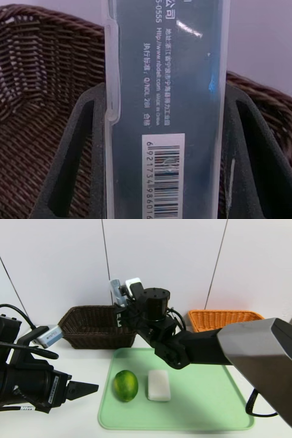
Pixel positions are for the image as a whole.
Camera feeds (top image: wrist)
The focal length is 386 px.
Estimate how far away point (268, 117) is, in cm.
27.2
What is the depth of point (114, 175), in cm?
11.0
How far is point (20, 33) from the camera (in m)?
0.378
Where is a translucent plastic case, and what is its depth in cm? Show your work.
Location: (167, 77)
Endpoints: (106, 78), (225, 79)
Apparent size = √((225 - 106)² + (79 - 78)²) = 119 px
Actual size ≈ 3.2 cm
Depth = focal length · actual size / apparent size = 386 · 3.2 / 119 = 10.4 cm
